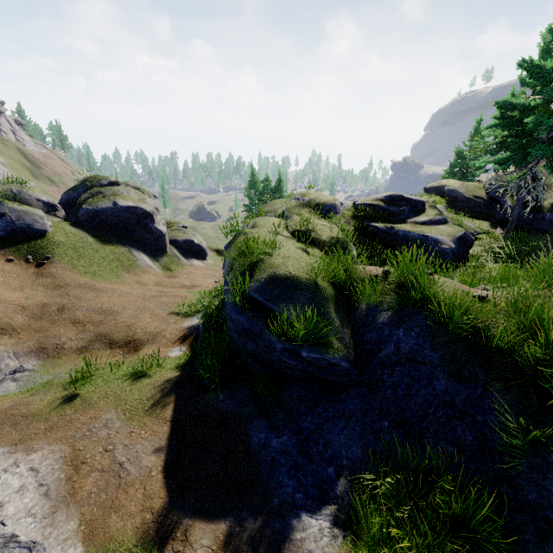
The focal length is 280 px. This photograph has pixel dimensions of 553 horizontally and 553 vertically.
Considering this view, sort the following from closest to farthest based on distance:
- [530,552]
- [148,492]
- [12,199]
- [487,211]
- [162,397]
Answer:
[530,552], [148,492], [162,397], [12,199], [487,211]

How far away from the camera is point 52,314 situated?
1109cm

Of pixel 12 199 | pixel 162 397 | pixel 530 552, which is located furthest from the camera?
pixel 12 199

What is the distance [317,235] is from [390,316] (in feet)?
15.7

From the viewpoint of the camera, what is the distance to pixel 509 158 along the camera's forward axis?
1420cm

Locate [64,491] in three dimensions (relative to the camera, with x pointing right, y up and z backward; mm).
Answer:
(-3563, -3607, -4645)

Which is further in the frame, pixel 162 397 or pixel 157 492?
pixel 162 397

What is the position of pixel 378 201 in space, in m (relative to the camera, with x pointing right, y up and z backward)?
(5.46, 4.02, -14.87)

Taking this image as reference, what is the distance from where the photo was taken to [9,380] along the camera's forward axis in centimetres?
792

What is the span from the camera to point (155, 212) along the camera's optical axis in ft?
69.4

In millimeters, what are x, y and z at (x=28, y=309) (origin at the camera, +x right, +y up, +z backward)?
(-9883, -1328, -11039)

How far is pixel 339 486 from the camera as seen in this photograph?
4777mm

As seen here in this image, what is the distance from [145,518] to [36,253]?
48.1 feet

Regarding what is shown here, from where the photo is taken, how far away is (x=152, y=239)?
20797 mm

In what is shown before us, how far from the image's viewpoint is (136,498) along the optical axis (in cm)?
452

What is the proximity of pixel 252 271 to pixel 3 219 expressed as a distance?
14431 millimetres

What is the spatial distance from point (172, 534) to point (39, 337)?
9225 mm

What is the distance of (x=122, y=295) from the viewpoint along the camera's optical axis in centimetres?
1382

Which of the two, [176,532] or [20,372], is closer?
[176,532]

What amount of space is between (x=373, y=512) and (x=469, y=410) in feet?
6.98

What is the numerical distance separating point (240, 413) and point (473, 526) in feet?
14.2

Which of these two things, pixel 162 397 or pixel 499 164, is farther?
pixel 499 164

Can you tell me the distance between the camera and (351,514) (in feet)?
14.5
